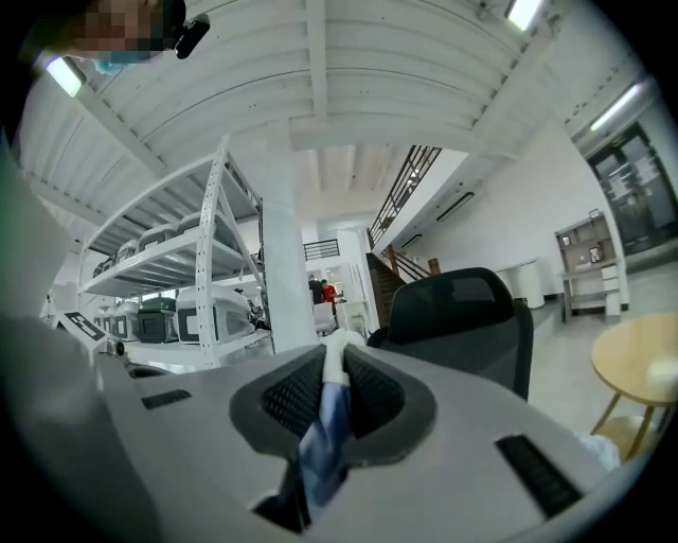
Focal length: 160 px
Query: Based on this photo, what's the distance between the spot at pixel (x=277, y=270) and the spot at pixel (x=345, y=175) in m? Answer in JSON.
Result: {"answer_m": 7.13}
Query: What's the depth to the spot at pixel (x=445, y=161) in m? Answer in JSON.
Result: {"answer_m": 2.02}
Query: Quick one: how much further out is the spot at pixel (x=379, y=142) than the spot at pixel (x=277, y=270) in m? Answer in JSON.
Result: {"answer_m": 0.49}
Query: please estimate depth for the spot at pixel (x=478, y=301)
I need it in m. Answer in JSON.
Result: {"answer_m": 0.35}
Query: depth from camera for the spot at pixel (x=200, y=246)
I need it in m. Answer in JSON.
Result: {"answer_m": 0.44}
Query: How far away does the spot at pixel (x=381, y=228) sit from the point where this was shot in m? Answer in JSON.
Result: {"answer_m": 6.08}
